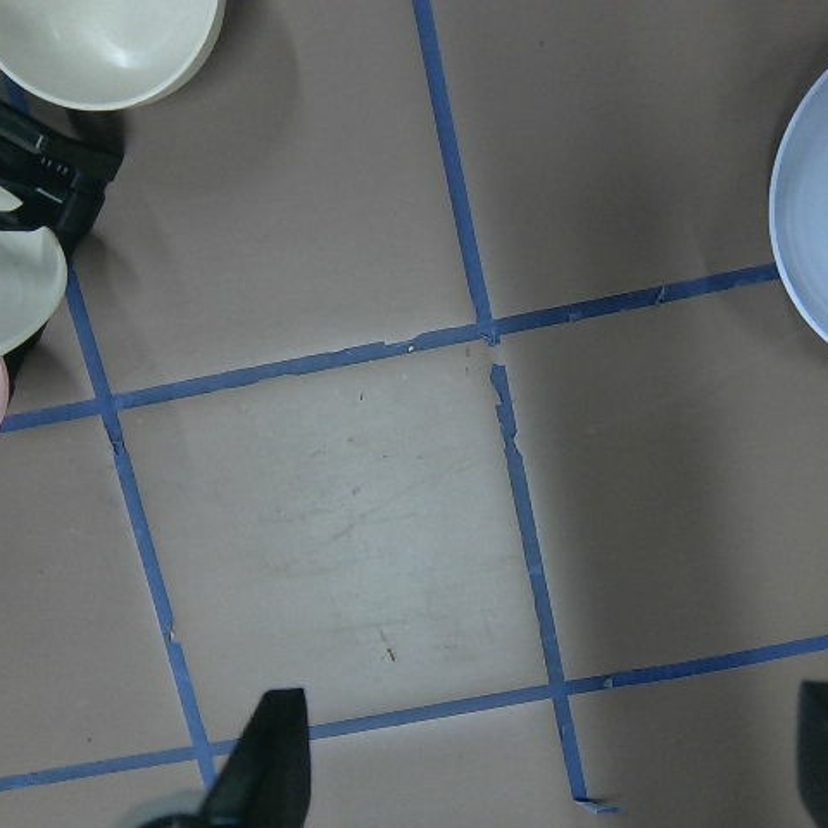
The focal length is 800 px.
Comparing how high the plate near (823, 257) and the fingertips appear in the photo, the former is higher.
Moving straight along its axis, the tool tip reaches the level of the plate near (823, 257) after 32 cm.
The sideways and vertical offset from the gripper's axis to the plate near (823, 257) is 18 cm to the right and 11 cm up.
